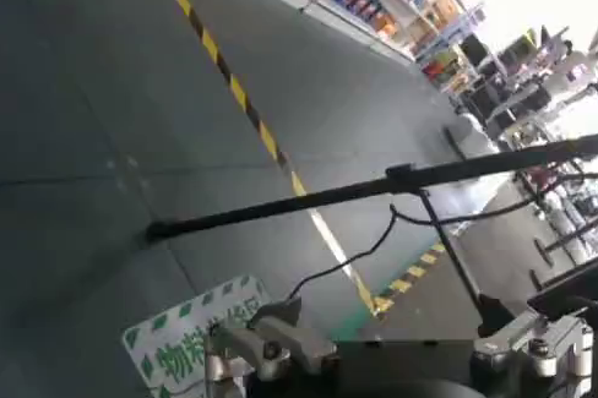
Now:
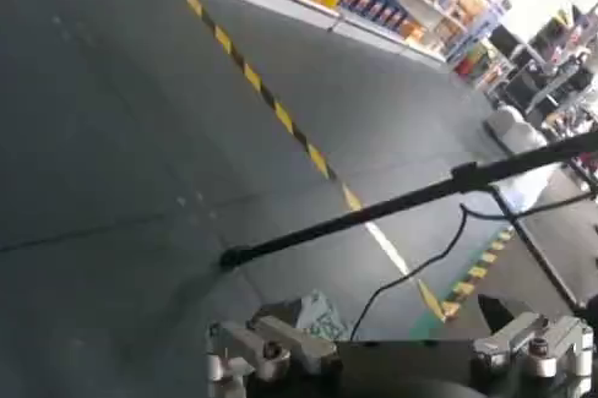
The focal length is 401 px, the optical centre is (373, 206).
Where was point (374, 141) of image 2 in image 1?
[330, 130]
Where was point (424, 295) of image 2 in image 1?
[359, 289]
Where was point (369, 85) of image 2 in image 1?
[334, 73]
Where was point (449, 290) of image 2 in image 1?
[384, 286]
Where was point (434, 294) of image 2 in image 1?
[368, 288]
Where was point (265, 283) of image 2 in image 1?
[193, 260]
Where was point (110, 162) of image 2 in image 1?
[32, 112]
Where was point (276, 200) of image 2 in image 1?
[217, 176]
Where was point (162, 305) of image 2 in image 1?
[73, 272]
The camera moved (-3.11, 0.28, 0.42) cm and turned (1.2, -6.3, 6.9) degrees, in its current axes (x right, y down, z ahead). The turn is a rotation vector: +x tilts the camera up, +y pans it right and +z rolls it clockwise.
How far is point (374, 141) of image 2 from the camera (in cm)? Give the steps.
Match in image 1: (330, 130)
Lens distortion: small
Corrected for the turn = (330, 130) rotated by (-1.2, 6.3, -6.9) degrees = (366, 142)
Disparity in x = 366 − 374 = -8 px, too small to triangulate
Depth by eye ≈ 161.0 cm
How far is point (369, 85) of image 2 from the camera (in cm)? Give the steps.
Match in image 1: (334, 73)
Lens distortion: small
Corrected for the turn = (334, 73) rotated by (-1.2, 6.3, -6.9) degrees = (363, 86)
Disparity in x = 363 − 369 = -6 px, too small to triangulate
Depth by eye ≈ 205.3 cm
